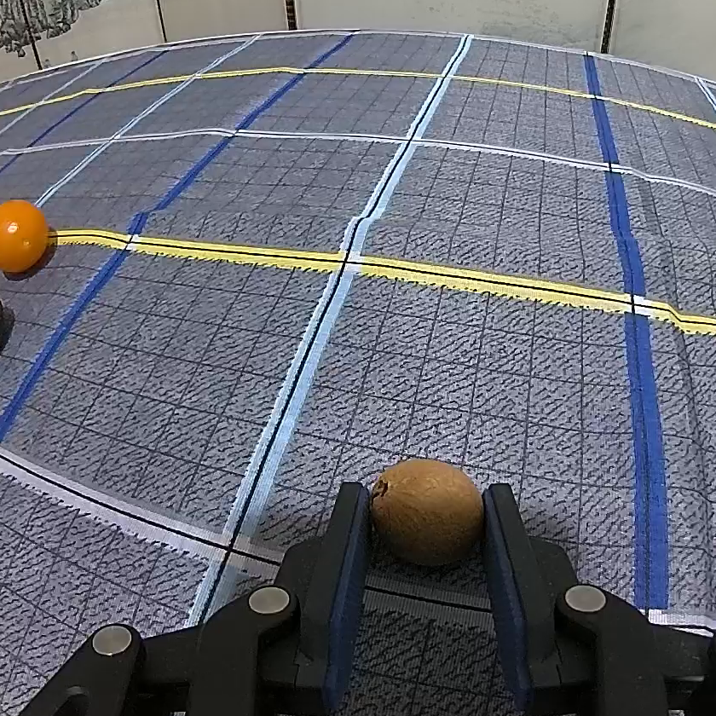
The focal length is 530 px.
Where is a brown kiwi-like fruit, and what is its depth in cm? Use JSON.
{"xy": [424, 505], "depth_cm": 10.7}
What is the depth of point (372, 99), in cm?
29.3
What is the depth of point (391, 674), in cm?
10.2
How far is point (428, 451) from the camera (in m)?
0.140
